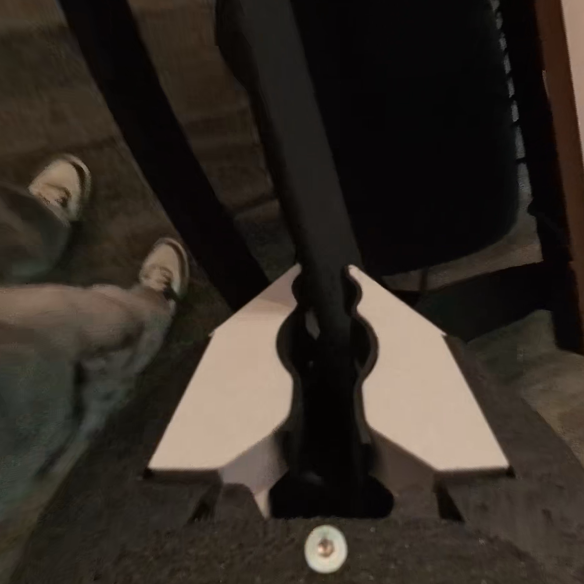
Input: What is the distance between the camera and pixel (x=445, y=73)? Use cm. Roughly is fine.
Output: About 60 cm from the camera.
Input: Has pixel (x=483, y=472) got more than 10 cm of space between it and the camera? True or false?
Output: false
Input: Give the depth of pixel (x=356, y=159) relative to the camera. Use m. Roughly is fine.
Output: Its depth is about 0.61 m.
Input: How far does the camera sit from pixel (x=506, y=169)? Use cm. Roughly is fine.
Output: About 64 cm from the camera.
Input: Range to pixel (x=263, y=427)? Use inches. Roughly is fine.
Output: Depth: 3 in.
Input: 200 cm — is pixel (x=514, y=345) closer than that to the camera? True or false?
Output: true
